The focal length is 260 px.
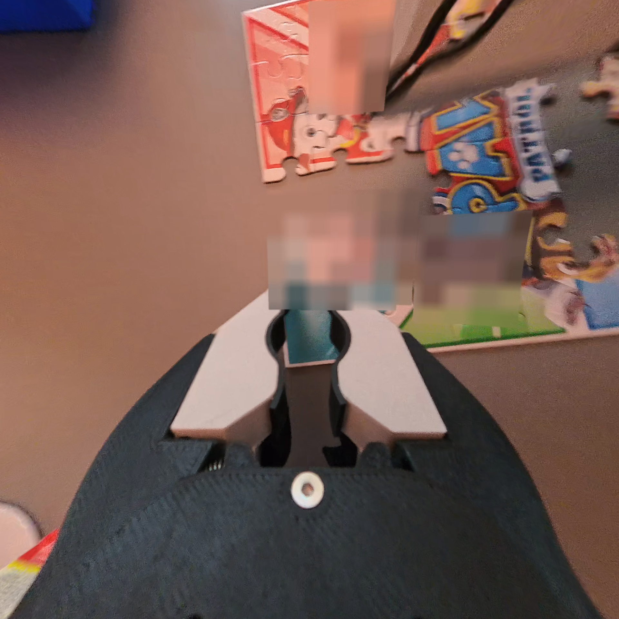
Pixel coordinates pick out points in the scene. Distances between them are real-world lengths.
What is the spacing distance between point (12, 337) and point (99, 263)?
0.254 feet

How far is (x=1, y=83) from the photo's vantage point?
18.6 cm

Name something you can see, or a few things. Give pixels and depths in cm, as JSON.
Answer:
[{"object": "counter", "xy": [134, 234], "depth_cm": 16.9}]

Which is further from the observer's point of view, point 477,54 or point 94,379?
point 94,379

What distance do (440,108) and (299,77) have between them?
3.52 inches

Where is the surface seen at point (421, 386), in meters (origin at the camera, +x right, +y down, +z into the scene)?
(0.032, 0.022, 0.074)

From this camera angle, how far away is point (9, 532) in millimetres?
160

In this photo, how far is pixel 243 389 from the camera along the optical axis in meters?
0.073

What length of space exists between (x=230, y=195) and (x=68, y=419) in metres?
0.176

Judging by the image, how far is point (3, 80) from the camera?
186 mm

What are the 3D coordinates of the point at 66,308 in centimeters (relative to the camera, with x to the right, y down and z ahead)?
(-15.9, -0.1, 17.0)

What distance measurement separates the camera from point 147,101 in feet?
0.570

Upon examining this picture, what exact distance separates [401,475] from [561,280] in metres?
0.157

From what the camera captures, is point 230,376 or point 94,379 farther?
point 94,379

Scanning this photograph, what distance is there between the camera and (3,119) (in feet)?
0.602

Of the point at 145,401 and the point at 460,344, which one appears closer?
the point at 145,401

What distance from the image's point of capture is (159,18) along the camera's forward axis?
0.177 metres

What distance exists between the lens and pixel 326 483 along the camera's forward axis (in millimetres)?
50
